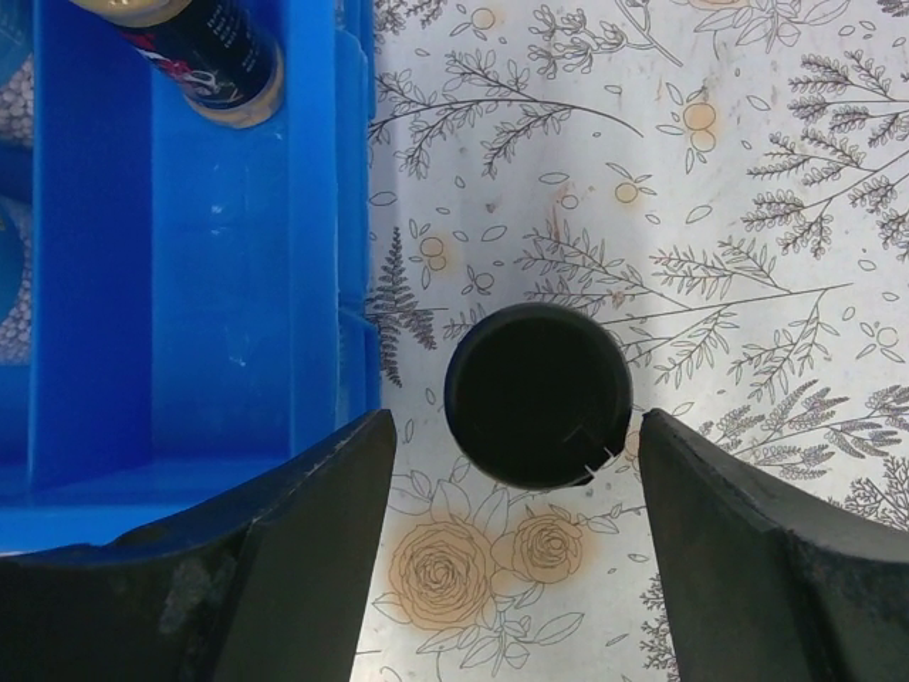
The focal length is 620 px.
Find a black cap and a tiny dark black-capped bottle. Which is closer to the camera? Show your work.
Black cap: at (539, 384), depth ≈ 13.2 cm
Tiny dark black-capped bottle: at (199, 39), depth ≈ 18.1 cm
Comparison: 13.2 < 18.1
Closer to the camera: black cap
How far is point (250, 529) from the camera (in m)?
0.077
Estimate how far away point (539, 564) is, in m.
0.233
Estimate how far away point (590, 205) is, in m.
0.240
